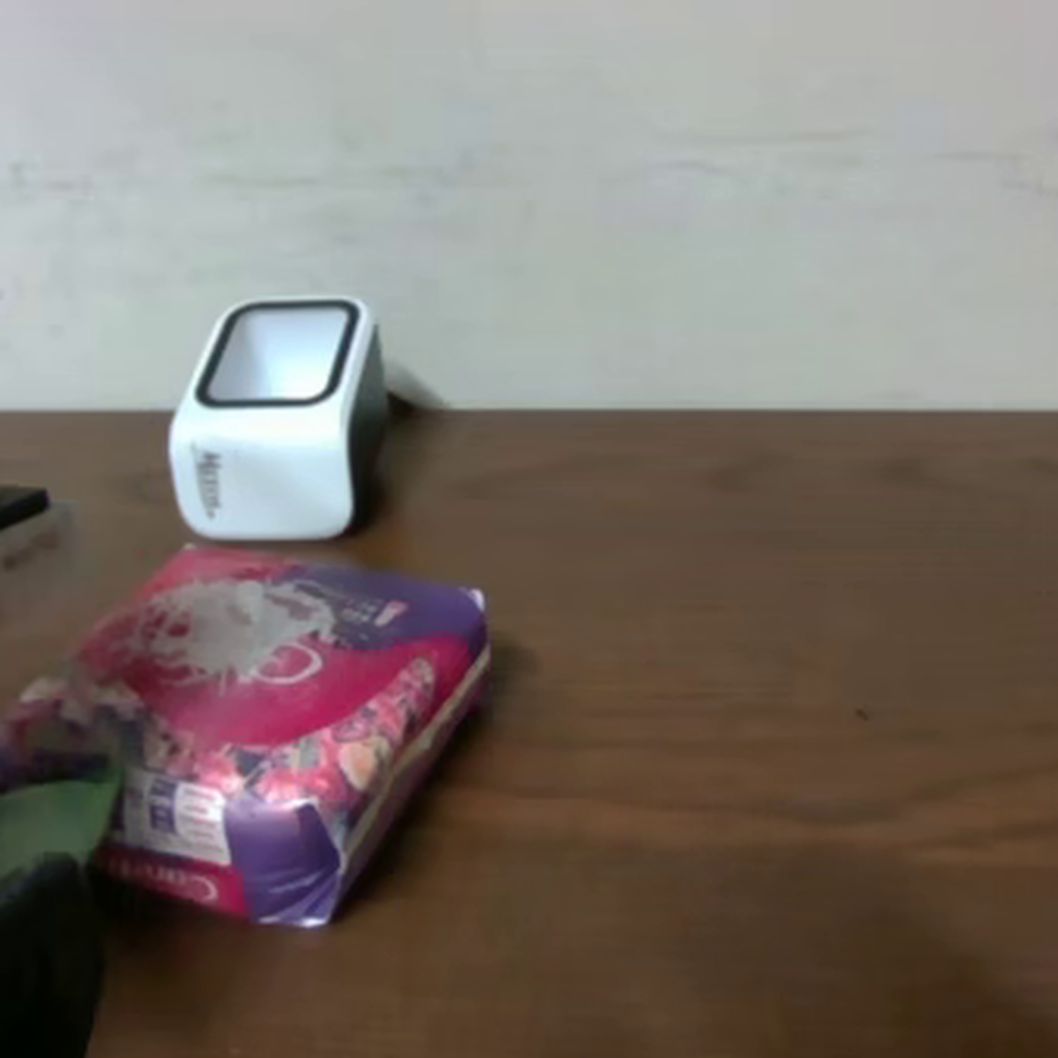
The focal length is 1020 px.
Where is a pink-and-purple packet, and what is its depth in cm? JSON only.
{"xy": [269, 688], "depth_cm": 30.2}
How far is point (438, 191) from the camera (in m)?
0.552
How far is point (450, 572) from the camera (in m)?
0.463
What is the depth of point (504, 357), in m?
0.599
